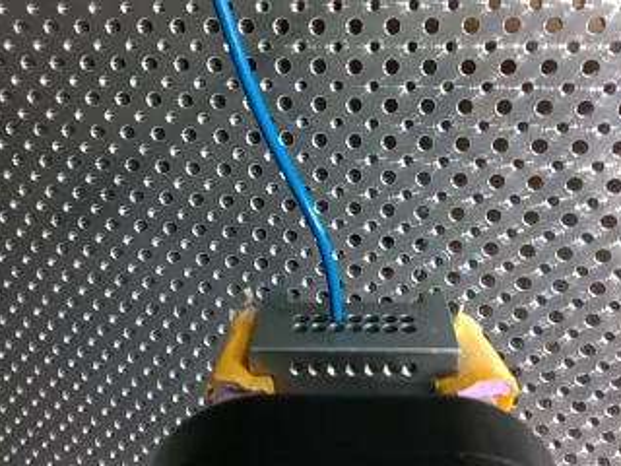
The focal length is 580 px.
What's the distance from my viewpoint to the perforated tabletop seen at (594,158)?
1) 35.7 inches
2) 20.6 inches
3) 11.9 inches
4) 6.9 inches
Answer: 3)
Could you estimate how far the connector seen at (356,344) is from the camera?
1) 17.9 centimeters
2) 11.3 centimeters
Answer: 2)
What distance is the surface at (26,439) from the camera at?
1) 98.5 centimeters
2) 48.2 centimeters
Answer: 2)
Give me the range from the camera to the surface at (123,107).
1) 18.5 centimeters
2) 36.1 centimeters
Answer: 2)
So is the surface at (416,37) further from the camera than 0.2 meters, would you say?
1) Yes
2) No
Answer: 1)
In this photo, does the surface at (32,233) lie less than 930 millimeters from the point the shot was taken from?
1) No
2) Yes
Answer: 2)
